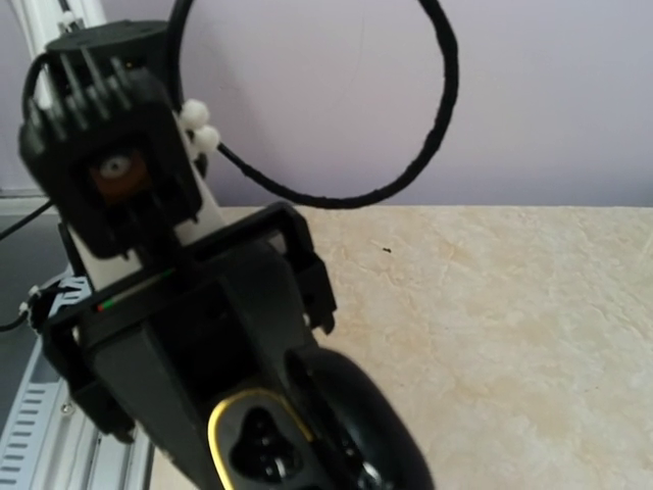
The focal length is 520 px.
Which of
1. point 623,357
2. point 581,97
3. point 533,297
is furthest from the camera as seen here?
point 581,97

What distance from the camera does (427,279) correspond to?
55.8 cm

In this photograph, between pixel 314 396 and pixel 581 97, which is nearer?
pixel 314 396

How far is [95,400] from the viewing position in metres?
0.165

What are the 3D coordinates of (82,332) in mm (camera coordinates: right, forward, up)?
(-76, 155, -27)

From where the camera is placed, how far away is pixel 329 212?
64.3cm

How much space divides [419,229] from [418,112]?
14.7cm

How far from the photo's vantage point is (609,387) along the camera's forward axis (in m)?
0.446

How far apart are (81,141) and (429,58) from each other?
55.7cm

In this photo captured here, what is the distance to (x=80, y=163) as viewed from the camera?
0.107 m

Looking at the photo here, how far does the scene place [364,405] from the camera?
106 millimetres

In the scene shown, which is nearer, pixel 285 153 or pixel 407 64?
pixel 407 64

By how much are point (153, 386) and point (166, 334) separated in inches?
0.91

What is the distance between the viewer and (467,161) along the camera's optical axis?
0.689 m

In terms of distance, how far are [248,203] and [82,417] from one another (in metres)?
0.372

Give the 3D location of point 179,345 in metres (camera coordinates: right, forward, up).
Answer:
(-0.046, 0.164, -0.032)

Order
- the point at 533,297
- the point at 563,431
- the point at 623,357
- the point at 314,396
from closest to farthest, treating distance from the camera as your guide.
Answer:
the point at 314,396
the point at 563,431
the point at 623,357
the point at 533,297

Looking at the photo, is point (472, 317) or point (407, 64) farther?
point (407, 64)

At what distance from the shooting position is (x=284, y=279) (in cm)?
15.9

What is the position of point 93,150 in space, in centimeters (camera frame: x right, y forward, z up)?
(-4.9, 10.6, 2.1)

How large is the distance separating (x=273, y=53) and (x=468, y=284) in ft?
1.111

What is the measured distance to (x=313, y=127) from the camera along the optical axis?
2.095ft

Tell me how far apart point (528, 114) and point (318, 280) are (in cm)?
56.3
